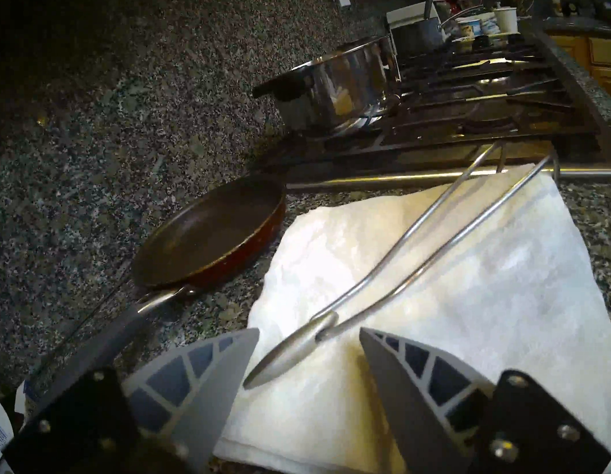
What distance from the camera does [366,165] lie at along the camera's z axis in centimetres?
34.4

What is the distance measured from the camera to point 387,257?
0.154m

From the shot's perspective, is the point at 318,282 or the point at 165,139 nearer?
the point at 318,282

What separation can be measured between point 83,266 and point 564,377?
475mm

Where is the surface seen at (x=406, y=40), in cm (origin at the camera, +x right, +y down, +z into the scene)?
(30.2, -59.5, 78.8)

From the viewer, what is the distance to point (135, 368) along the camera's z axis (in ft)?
0.766

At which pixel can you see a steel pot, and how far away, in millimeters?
(338, 78), 348 millimeters

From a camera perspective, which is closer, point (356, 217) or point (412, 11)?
point (356, 217)

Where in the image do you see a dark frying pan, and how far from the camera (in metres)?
[212,232], 0.368 metres

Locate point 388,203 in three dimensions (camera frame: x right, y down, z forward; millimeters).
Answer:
(57, -23, 192)

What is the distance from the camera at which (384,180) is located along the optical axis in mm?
317

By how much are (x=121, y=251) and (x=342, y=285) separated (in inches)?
14.62

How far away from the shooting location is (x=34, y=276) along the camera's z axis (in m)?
0.295

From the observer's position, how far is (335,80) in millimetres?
350

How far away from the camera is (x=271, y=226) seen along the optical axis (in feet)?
0.924

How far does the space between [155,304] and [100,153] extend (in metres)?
0.267

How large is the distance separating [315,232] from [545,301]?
0.135 metres

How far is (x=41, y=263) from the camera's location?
0.993 ft

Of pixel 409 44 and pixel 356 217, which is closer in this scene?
pixel 356 217
